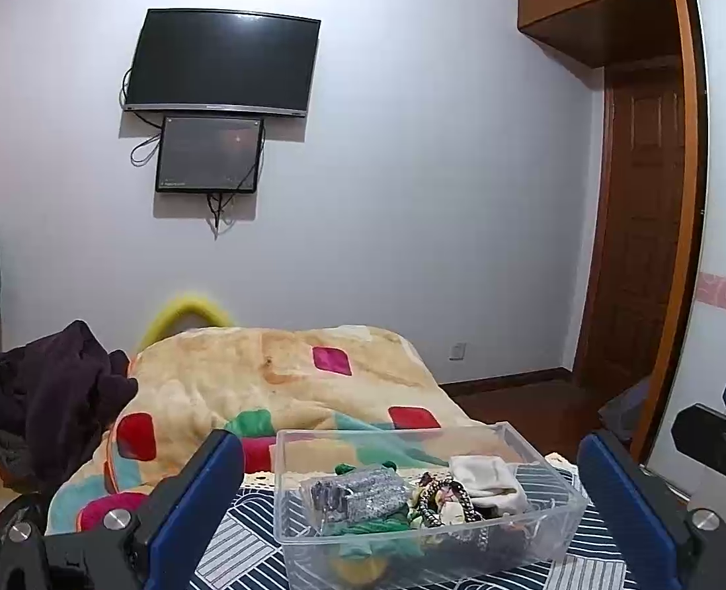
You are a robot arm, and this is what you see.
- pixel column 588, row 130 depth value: 209.4 cm
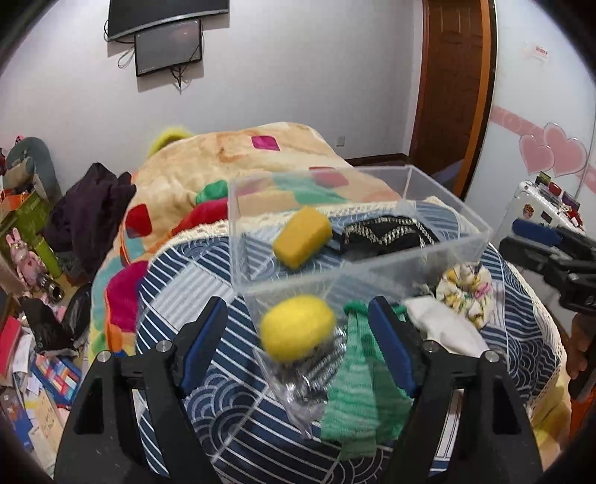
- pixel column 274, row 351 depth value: 12.2 cm
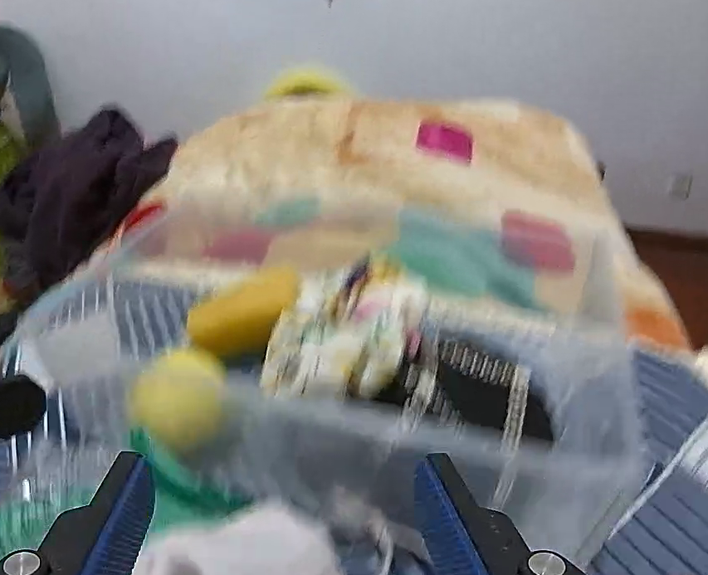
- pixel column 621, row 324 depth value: 18.7 cm
